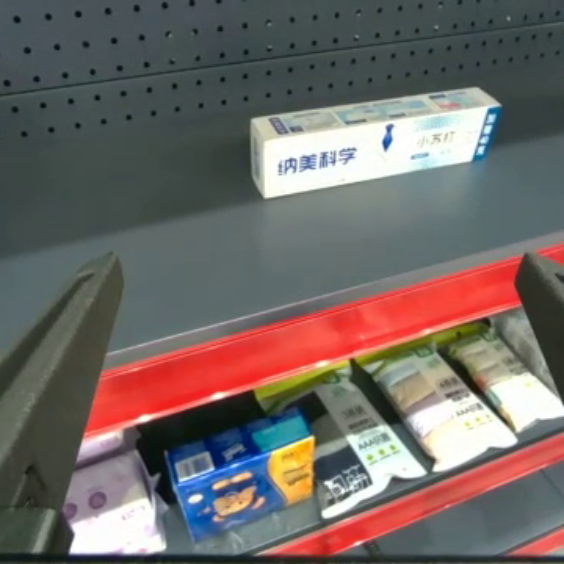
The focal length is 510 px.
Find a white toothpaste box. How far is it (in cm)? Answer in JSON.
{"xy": [339, 146], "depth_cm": 42.6}
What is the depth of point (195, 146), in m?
0.507
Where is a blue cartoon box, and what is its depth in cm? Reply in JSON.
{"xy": [242, 472], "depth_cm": 56.6}
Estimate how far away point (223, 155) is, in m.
0.492
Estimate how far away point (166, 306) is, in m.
0.343
